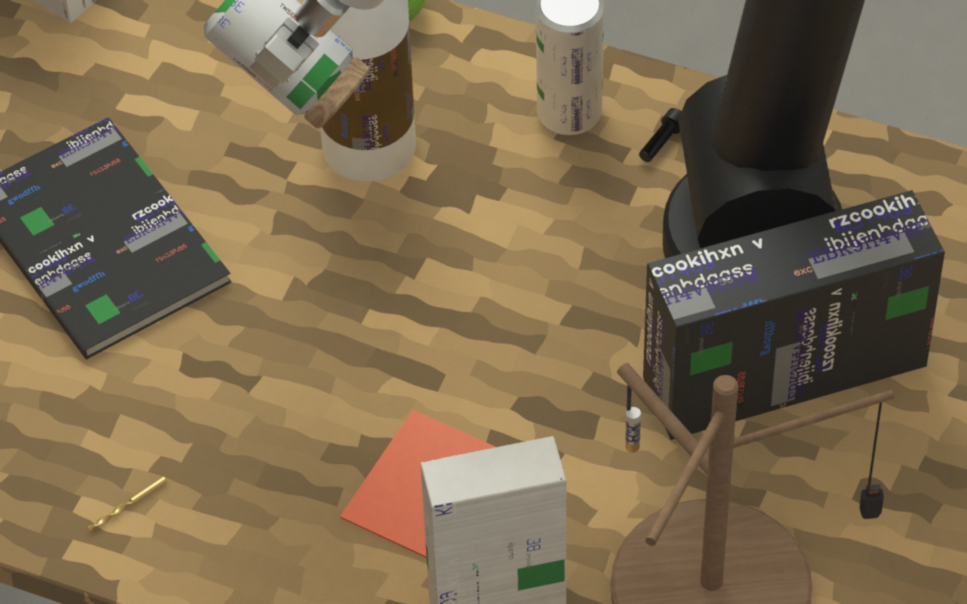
Operator: From the camera, how far is the can @ (570,64)? Use m. Digits only.
Robot: 2.53
Operator: Estimate how far from the lens the jar @ (314,75) is. Use m. Digits only.
Robot: 2.27
Operator: Find out if the box @ (794,310) is farther than 1 m from the camera
Answer yes or no.
Robot: yes
Operator: distance the box @ (794,310) and the jar @ (314,75)
Use m. Digits only.
Robot: 0.39
Operator: Range to the plug @ (871,502)? Use m. Digits only.
Robot: 2.27
Operator: In this image, is point (693,425) over 1 m away from the camera? Answer yes or no.
Robot: yes
Operator: Find the real distance, not the image one, between the can @ (570,64) and the plug @ (871,502). Use m. Digits only.
Robot: 0.47
